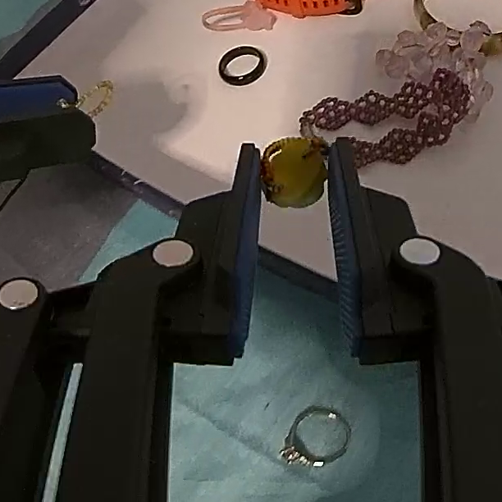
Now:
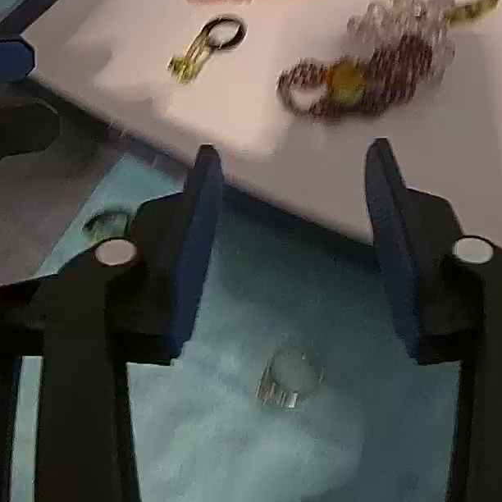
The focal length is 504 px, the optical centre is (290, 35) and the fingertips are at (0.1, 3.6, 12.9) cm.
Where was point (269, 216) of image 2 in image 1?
[294, 273]
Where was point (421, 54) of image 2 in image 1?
[456, 93]
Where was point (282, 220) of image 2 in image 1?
[307, 277]
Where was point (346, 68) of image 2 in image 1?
[374, 106]
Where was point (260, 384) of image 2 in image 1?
[285, 446]
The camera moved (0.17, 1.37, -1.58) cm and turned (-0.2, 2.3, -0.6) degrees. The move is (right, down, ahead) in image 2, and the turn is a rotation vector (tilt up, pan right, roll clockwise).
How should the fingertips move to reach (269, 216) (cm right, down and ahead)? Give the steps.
Match in image 1: (294, 273)
Lens distortion: too large to triangulate
Estimated depth ≈ 16.0 cm
Right of the camera ≈ -0.7 cm
Down from the camera ≈ 6.1 cm
Offset = (right, down, depth) - fingertips = (-0.7, 6.1, 16.0) - (0.1, 3.6, 12.9) = (-0.8, 2.5, 3.1) cm
Would closing now pinch that exact spot? no
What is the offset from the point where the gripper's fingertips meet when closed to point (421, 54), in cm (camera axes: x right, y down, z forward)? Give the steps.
Match in image 1: (456, 93)
Lens distortion: small
Without the rotation = (456, 93) rotated by (0.2, -2.3, 0.6) degrees = (433, 92)
Shift in y = 92 - 54 = 38 px
Pixels from centre = 92 - 35 = 57 px
Depth = (focal length × move down - pixels from centre × move ahead) / shift = (504 × 1.37 - 57 × (-1.58)) / 38 = (690.48 - (-90.06)) / 38 = 780.54 / 38 = 20.5 cm
Right of the camera = (x - centre x) × depth / focal length = (421 - 290) × 20.5 / 504 = 5.3 cm
Down from the camera = (y - centre y) × depth / focal length = (54 - 35) × 20.5 / 504 = 0.8 cm
Offset = (right, down, depth) - fingertips = (5.3, 0.8, 20.5) - (0.1, 3.6, 12.9) = (5.2, -2.8, 7.6) cm
Would closing now pinch that exact spot? no
